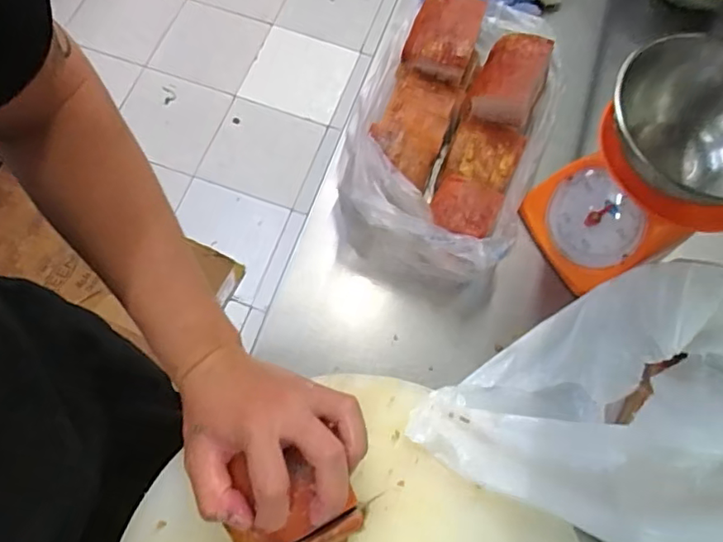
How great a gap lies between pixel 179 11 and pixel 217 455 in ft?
5.399

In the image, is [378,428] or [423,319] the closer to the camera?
[378,428]

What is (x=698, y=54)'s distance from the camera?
0.495 meters

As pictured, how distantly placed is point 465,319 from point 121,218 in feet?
1.224

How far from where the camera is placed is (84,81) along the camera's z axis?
0.385m

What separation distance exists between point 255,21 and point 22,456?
1.591 metres

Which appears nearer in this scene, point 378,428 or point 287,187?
point 378,428

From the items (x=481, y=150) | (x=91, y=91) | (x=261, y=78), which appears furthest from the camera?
(x=261, y=78)

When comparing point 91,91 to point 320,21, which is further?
point 320,21

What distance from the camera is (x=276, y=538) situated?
40.0 centimetres

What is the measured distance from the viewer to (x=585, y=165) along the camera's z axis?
1.984 feet

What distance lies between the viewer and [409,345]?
0.633 m

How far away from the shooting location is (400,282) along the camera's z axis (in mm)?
636

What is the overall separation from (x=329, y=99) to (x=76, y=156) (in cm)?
132.0

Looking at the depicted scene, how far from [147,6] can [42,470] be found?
169.3cm

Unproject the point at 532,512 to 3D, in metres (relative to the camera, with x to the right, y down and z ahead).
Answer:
(0.133, 0.188, 0.452)

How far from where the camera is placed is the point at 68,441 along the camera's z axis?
392 mm

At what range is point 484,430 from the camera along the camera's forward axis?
0.469 meters

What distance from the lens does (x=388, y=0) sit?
165.4cm

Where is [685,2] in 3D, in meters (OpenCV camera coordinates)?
(0.415, -0.343, 0.727)

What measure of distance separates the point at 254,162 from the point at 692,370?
4.318ft

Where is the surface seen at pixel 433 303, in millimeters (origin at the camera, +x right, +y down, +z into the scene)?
(80, 36, 634)

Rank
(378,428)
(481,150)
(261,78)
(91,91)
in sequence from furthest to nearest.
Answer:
(261,78), (481,150), (378,428), (91,91)
